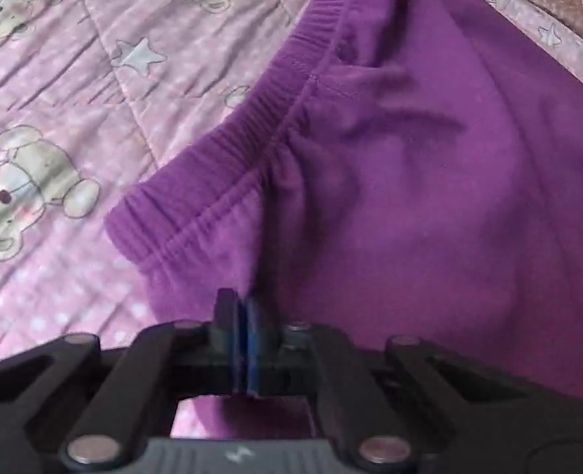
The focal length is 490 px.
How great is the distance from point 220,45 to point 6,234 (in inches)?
6.04

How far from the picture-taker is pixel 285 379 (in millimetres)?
103

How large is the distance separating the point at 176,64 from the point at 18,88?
0.272ft

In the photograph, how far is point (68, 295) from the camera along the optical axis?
173 millimetres

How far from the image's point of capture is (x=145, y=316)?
7.18 inches

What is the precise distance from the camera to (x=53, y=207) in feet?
0.605

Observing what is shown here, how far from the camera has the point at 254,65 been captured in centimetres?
25.6

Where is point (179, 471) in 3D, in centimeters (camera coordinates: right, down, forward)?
(-1.4, 3.1, 5.7)

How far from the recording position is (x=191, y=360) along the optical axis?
3.88 inches

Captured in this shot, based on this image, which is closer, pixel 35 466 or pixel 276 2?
pixel 35 466

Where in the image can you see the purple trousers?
(421, 166)

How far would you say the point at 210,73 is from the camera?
243mm

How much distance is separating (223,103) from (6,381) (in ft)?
0.626

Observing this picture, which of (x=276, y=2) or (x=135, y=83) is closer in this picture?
(x=135, y=83)

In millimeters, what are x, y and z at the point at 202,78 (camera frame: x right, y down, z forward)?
(-45, -82, 239)

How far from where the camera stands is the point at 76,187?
19.2cm

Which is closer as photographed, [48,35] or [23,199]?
[23,199]

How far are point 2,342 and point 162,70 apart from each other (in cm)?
15.4
